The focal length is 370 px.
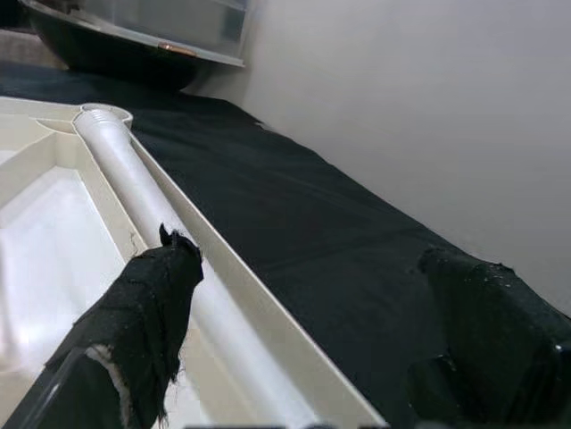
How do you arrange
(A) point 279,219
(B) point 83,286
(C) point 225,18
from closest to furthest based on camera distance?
(B) point 83,286, (A) point 279,219, (C) point 225,18

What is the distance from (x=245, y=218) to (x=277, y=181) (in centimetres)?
12.6

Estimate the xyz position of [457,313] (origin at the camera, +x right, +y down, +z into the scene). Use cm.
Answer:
(3.8, 2.3, 8.5)

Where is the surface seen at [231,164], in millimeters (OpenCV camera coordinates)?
(-80, -66, 488)

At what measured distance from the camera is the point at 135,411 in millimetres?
66

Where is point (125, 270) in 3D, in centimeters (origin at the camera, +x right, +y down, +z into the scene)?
(-3.6, 1.2, 7.9)

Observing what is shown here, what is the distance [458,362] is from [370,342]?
19.1 centimetres

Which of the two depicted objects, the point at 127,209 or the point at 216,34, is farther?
the point at 216,34

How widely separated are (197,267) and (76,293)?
0.159 metres

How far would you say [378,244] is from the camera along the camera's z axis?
0.422 meters

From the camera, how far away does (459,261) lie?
8.9 cm

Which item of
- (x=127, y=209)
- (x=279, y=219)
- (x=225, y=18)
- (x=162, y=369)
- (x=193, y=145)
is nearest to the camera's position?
(x=162, y=369)

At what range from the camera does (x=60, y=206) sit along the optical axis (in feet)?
0.931

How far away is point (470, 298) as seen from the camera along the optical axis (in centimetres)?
8.1

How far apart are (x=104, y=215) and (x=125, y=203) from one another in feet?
0.072

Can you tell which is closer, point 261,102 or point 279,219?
point 279,219

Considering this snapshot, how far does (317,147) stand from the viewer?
27.05 inches

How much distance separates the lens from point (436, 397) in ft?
0.267

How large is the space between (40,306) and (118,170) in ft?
0.428

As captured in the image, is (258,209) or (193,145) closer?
(258,209)

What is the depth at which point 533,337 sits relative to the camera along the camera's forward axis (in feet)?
0.211

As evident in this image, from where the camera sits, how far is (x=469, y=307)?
0.081m

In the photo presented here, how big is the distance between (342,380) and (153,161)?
24.7 centimetres
